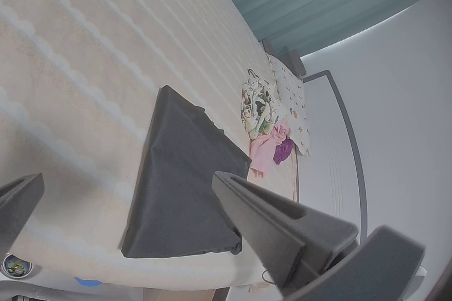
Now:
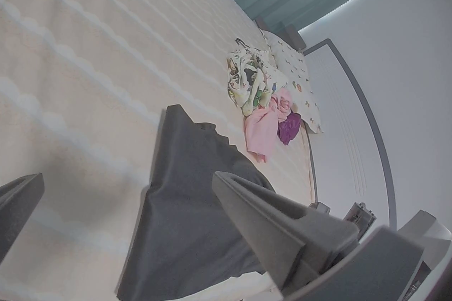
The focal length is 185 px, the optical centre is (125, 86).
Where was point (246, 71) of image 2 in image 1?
[256, 103]
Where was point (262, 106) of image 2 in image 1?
[265, 133]
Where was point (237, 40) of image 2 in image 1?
[249, 70]
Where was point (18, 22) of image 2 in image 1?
[117, 65]
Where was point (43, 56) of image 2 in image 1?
[137, 97]
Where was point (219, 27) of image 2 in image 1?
[237, 57]
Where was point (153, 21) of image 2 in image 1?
[196, 60]
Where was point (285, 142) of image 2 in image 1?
[277, 162]
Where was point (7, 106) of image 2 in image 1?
[121, 139]
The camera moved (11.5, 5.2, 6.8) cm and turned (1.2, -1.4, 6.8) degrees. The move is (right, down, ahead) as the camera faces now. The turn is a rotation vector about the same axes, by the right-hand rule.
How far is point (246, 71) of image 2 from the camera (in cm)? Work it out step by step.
In image 1: (256, 103)
Lens distortion: too large to triangulate
Estimated depth ~ 42.1 cm
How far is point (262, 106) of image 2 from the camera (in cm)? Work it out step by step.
In image 1: (265, 133)
Lens distortion: too large to triangulate
Estimated depth ~ 38.7 cm
